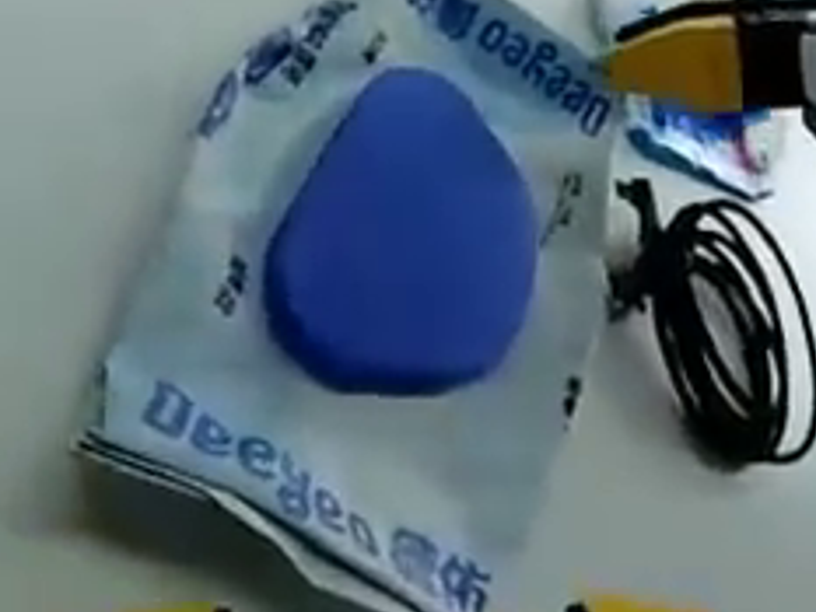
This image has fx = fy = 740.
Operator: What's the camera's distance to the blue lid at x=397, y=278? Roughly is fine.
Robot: 7 inches, roughly.
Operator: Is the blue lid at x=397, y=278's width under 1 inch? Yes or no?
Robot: No.
